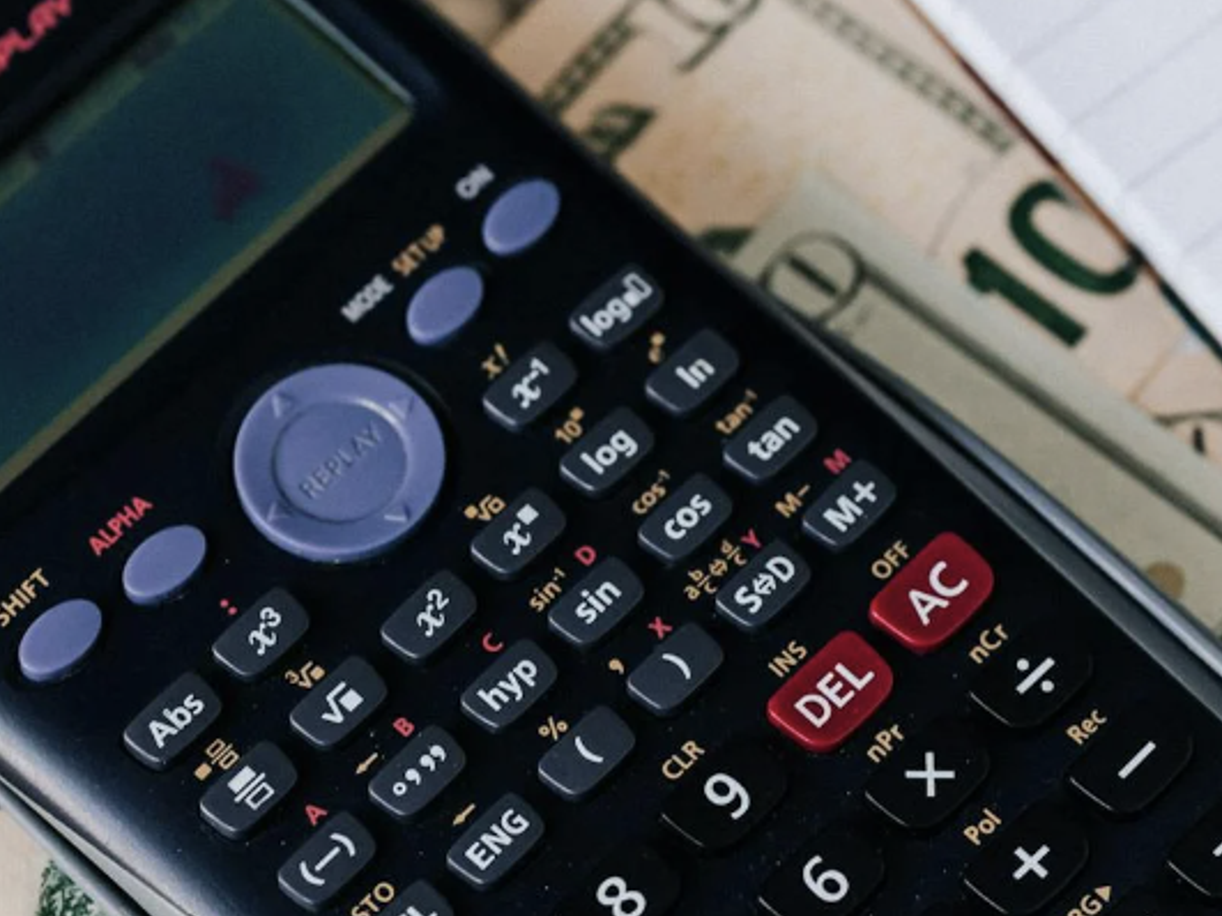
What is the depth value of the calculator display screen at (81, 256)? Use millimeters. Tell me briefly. 421 millimetres or so.
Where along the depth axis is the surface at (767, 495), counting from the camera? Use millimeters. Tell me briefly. That's 412 millimetres.
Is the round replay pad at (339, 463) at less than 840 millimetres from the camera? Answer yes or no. Yes.
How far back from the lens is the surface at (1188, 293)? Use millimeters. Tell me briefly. Close to 434 millimetres.
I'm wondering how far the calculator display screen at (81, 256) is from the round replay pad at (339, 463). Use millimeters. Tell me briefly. Approximately 32 millimetres.
